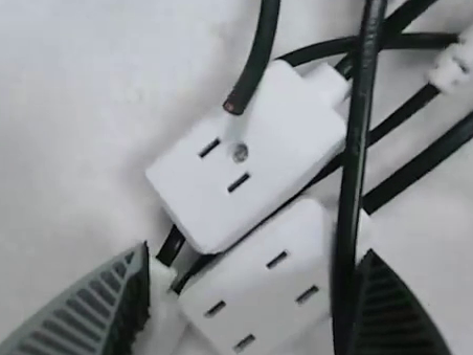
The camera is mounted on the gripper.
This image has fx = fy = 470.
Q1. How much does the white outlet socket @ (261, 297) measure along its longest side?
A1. Approx. 4.5 centimetres.

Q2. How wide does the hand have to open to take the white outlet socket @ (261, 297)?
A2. Approx. 3.0 centimetres.

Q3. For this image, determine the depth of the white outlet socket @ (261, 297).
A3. Approx. 13.3 centimetres.

